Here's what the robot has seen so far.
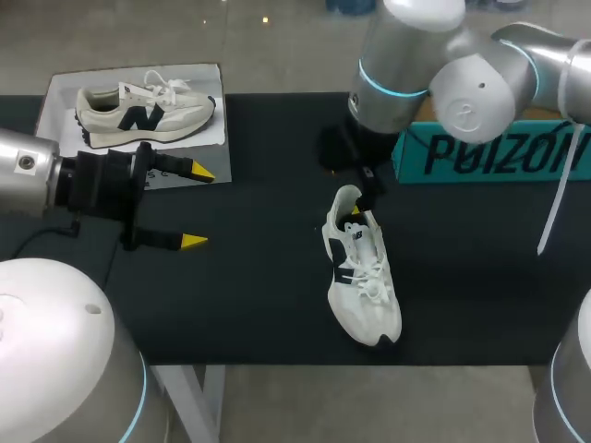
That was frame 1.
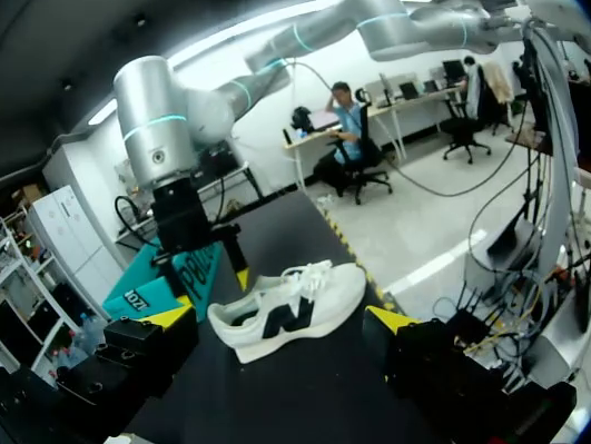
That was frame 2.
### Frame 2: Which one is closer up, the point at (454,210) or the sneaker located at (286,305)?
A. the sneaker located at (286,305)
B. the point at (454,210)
A

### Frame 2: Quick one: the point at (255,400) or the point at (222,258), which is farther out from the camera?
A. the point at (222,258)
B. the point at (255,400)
A

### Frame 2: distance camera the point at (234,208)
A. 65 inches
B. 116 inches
B

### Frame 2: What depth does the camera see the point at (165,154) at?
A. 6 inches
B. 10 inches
B

